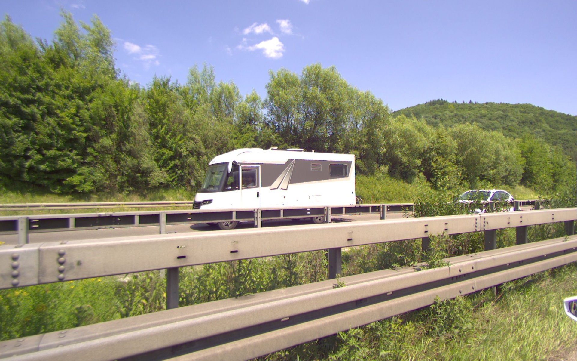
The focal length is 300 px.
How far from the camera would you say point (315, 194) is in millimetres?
12506

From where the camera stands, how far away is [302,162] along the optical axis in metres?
12.2

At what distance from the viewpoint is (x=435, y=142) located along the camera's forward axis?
40.1 metres

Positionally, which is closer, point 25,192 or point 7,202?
point 7,202

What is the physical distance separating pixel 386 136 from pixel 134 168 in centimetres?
2805

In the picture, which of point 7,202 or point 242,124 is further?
point 242,124

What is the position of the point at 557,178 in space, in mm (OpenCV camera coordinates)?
(51308, -799, 57007)

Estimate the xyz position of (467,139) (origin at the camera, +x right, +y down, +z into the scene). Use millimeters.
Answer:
(26021, -6150, 43473)

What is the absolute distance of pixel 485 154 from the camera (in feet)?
142

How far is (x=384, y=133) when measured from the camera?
3693cm

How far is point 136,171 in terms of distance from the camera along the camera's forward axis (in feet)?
66.7

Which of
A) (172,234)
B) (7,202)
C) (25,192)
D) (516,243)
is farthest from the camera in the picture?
(25,192)

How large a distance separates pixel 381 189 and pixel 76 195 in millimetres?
26575

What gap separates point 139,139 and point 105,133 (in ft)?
6.71

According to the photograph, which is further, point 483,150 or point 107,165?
point 483,150

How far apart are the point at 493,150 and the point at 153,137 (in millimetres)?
52818

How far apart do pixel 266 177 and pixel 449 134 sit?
40877 millimetres

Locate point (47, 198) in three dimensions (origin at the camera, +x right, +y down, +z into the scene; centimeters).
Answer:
(-1471, 93, 1794)

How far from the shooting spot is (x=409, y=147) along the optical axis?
40.4m

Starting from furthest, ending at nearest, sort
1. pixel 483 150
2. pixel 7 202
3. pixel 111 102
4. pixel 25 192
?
pixel 483 150 → pixel 111 102 → pixel 25 192 → pixel 7 202

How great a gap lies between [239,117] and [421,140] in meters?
23.7

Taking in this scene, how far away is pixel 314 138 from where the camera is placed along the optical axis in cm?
3328

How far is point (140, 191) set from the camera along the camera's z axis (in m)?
21.0
